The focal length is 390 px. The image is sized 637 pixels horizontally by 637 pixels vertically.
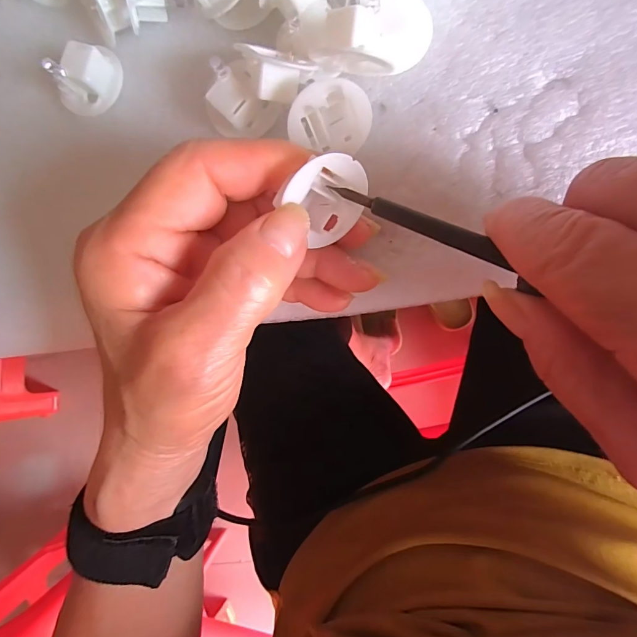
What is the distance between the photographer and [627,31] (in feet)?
0.49

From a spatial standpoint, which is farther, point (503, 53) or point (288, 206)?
point (503, 53)

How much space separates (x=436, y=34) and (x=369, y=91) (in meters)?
0.03

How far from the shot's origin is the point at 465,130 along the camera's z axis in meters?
0.16

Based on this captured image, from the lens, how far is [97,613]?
0.528ft

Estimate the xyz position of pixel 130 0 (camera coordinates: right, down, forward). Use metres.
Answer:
(-0.076, -0.129, 0.163)

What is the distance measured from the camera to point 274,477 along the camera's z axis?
0.39m

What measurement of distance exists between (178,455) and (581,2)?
0.752ft

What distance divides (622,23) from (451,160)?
0.250 ft

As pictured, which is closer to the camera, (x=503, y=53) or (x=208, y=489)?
(x=503, y=53)

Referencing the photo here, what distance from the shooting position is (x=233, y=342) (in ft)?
0.38

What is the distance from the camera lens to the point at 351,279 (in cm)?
15.1

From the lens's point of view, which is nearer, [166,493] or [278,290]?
[278,290]

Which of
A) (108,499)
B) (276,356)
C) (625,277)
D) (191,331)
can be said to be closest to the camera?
(625,277)

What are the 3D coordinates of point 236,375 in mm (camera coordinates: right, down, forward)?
(-26, 18, 127)

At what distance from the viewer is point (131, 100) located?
0.617ft

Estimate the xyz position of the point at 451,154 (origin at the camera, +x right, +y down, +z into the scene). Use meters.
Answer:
(0.055, -0.068, 0.164)

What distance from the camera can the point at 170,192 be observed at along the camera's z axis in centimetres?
11.7

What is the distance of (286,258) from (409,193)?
0.07 metres

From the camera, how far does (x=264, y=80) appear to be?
0.15 metres

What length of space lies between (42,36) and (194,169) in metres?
0.16

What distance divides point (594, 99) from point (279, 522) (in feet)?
1.26

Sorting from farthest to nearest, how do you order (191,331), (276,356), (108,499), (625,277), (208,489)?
(276,356)
(208,489)
(108,499)
(191,331)
(625,277)
